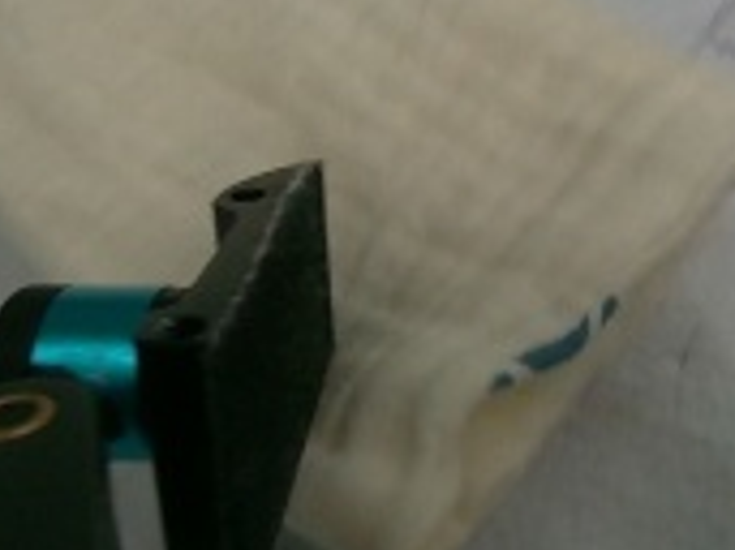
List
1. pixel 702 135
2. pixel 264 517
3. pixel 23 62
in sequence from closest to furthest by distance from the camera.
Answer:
pixel 264 517 < pixel 702 135 < pixel 23 62

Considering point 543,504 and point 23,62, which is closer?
point 543,504

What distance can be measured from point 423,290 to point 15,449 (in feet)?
0.161

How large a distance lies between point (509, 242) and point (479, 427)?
22 mm

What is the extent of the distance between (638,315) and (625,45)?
0.113ft

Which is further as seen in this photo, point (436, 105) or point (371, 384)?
point (436, 105)

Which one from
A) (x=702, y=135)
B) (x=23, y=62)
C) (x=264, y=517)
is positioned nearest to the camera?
(x=264, y=517)

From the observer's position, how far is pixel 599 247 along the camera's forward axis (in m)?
0.101

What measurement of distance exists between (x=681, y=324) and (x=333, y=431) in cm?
4.8

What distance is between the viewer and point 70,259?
10.8cm

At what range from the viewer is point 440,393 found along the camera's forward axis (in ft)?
0.302

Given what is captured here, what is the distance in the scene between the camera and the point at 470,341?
9.6cm

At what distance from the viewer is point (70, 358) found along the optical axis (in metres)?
0.076

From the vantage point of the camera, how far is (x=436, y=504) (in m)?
0.092

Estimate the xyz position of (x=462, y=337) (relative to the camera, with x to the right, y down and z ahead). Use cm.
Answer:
(1.0, 0.6, 9.7)

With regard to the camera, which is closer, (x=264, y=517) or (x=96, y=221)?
(x=264, y=517)

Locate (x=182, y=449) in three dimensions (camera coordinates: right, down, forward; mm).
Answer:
(-12, 12, 67)

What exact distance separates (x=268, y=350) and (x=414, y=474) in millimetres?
22

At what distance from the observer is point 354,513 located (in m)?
0.092

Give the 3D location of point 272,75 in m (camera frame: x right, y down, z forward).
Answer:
(-0.012, -0.027, 0.127)

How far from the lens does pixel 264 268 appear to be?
0.255 ft

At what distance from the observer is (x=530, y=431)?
0.104 meters
